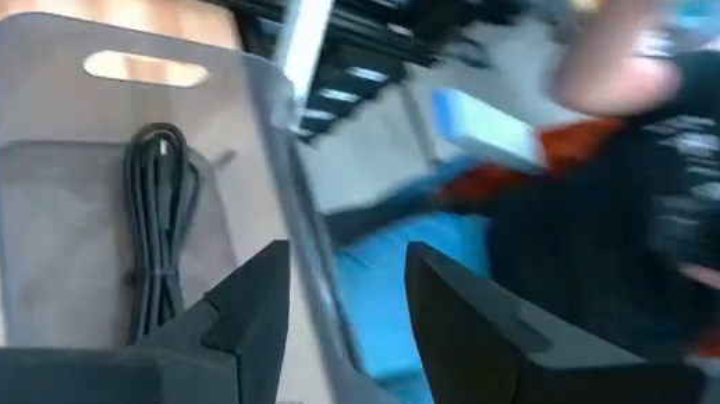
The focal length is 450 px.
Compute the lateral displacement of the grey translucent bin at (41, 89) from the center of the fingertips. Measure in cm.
Something like 12.9 centimetres left.
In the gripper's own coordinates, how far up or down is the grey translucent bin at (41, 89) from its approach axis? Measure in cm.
Shift 2.3 centimetres up.
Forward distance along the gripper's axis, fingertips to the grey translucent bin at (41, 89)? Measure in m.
Roughly 0.107 metres ahead of the tips.
